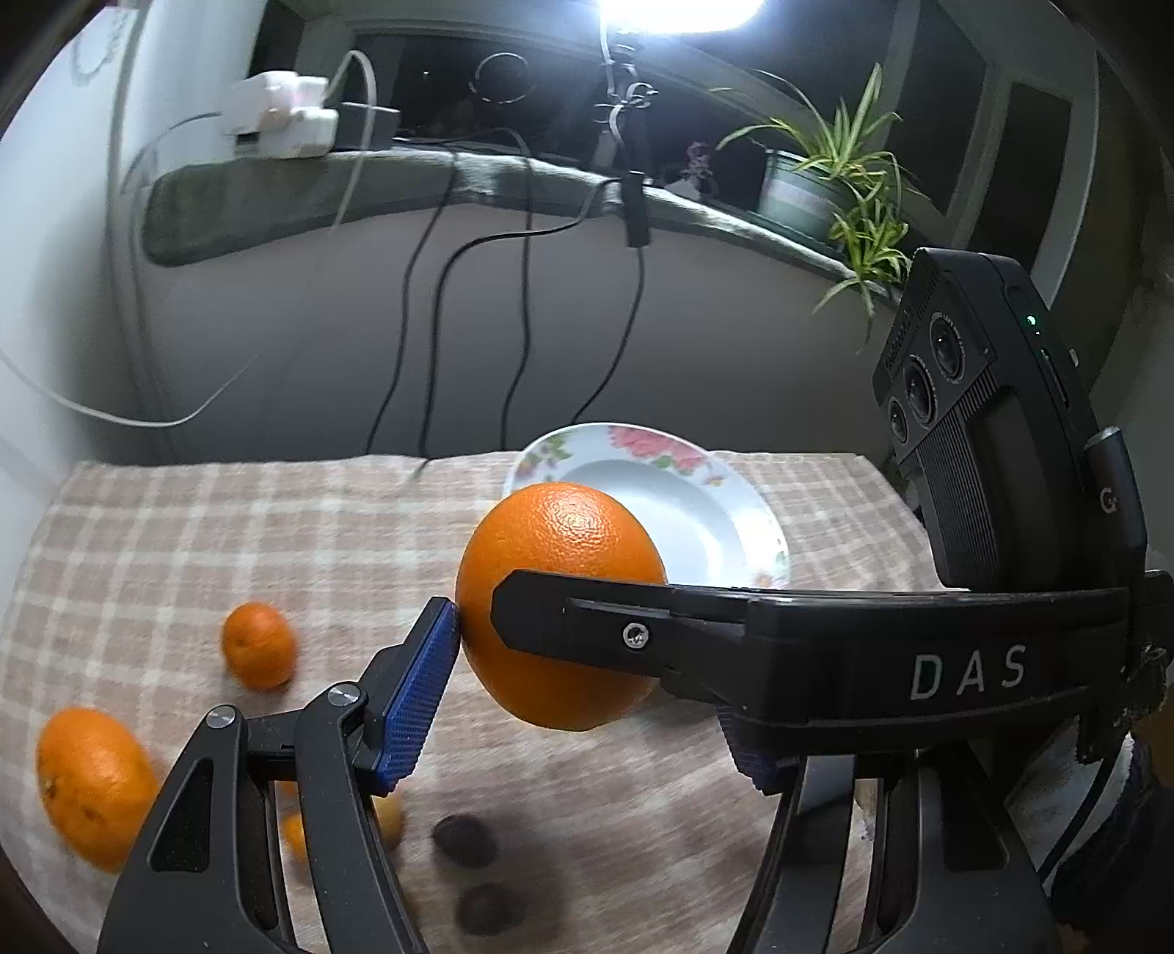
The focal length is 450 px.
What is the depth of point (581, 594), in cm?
8.7
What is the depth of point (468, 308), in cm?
36.8
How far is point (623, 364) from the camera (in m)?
0.456
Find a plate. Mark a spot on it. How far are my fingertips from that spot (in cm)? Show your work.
Where the fingertips would meet: at (578, 606), depth ≈ 13.1 cm
Plate: at (711, 528), depth ≈ 29.5 cm
Ahead = object depth − fingertip depth = 29.5 − 13.1 = 16.4 cm
Right of the fingertips ≈ 8.9 cm
Down from the fingertips ≈ -0.8 cm
Distance = √(ahead² + right² + down²) = √(16.4² + 8.9² + (-0.8)²) = 18.7 cm
